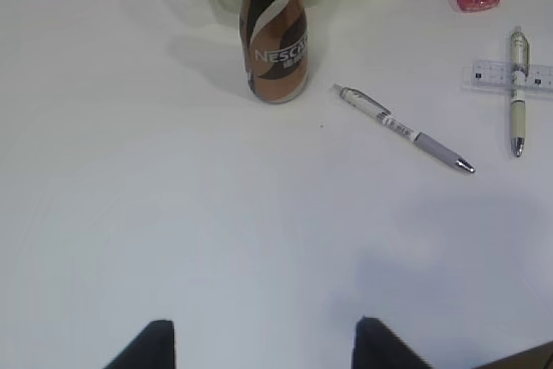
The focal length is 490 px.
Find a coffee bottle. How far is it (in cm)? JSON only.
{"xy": [273, 51], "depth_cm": 40.5}
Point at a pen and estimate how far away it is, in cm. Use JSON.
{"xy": [404, 129], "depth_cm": 42.9}
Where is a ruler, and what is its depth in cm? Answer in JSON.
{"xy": [550, 80], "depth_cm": 43.9}
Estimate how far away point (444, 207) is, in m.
0.399
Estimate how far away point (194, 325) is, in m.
0.379
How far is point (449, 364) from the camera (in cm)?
34.7
